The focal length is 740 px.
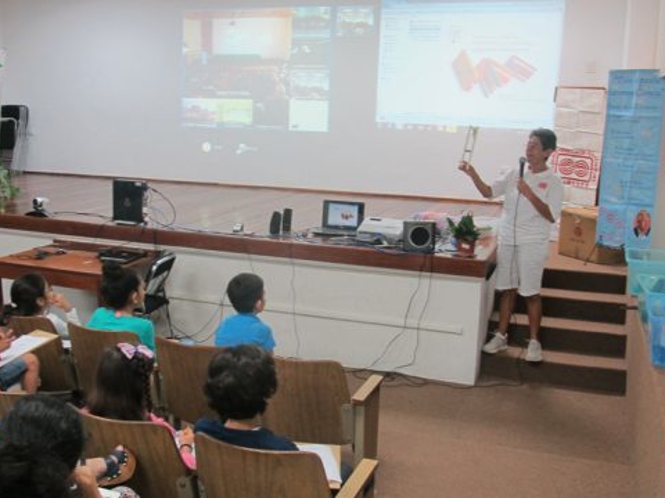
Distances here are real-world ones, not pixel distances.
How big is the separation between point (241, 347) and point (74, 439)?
2.35ft

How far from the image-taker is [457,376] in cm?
465

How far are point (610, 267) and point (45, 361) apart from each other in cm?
401

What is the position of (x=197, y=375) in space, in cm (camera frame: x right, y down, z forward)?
(-58, 55, 316)

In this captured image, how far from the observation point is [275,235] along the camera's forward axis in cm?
516

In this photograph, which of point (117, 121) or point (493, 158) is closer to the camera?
point (493, 158)

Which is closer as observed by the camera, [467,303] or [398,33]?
[467,303]

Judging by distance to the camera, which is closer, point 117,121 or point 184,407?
point 184,407

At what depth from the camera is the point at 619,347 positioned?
485 cm

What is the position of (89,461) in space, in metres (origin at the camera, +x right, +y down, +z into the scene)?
(-0.69, 0.60, 2.06)

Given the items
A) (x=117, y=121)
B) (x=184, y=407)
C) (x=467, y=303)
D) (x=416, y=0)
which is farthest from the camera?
(x=117, y=121)

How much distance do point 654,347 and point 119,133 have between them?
8.63 meters

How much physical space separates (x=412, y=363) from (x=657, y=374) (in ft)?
5.75

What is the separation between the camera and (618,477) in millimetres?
3528

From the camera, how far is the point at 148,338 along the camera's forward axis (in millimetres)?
3439

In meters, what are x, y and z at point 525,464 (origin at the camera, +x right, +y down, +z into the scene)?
(0.93, 1.04, 3.63)

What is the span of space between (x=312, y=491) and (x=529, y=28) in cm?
736

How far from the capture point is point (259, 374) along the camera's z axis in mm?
2242

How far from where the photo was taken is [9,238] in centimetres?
581

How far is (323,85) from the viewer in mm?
9302

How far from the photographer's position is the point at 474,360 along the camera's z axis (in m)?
4.60

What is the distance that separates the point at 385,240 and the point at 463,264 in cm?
57

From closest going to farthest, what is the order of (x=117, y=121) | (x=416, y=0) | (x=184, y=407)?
(x=184, y=407) < (x=416, y=0) < (x=117, y=121)
